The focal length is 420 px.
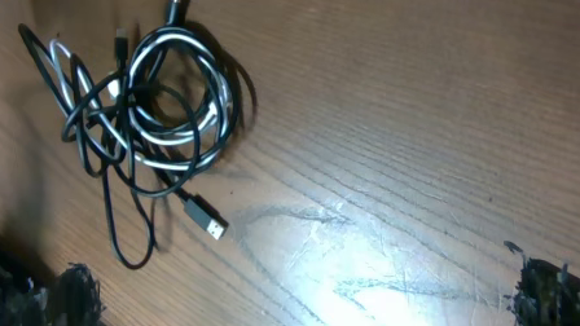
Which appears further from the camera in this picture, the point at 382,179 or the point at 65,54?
the point at 65,54

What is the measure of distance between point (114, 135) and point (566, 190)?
31.7cm

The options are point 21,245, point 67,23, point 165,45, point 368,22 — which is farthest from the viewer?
point 21,245

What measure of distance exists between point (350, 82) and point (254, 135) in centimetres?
8.2

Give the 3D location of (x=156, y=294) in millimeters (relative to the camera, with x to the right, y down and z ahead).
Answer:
(-116, 114, 371)

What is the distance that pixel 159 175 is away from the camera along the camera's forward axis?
35.3 cm

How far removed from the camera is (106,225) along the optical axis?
0.394m

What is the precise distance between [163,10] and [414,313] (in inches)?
11.70

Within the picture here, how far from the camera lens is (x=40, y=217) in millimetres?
440

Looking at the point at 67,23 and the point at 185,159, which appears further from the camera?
the point at 67,23

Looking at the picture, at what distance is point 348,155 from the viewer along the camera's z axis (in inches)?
11.06

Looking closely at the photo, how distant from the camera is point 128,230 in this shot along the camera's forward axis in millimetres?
381

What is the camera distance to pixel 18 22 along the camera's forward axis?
433mm

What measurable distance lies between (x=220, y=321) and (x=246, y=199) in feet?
0.340

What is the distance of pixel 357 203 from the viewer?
28.1 cm

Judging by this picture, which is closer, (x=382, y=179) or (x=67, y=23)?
(x=382, y=179)

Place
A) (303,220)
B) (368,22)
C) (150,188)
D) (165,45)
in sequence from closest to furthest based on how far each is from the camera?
(368,22) → (303,220) → (165,45) → (150,188)

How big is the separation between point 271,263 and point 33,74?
1.043 feet

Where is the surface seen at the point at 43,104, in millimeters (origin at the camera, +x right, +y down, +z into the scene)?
(-248, -59, 424)

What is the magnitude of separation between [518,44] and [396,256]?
0.479ft

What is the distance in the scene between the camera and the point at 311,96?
290 millimetres

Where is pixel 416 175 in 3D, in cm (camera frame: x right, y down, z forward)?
(7.9, 0.8, 26.1)

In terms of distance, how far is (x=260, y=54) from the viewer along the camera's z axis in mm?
305
